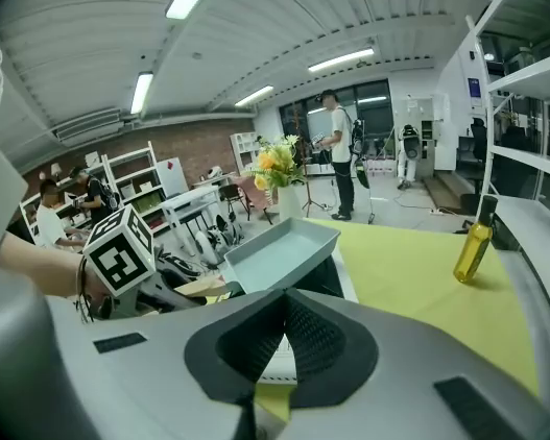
Which is nearest the camera out of the pan located at (x=281, y=251) and point (x=332, y=105)?
the pan located at (x=281, y=251)
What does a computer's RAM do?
Holds data temporarily while it's in use
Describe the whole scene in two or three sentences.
Dark gripper jaws sit at the bottom of the view, in front of a yellow-green tabletop with a shallow light-coloured tray, a vase of flowers and a bottle of yellow liquid. On the left, a hand is near a cube with black and white marker patterns. Behind the table is a large room with shelves, ceiling lights and a few people standing or working.
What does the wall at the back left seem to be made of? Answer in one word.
Brick
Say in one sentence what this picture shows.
A wide-angle view over a gripper shows a workshop-like room with a table in front and several people in the background.
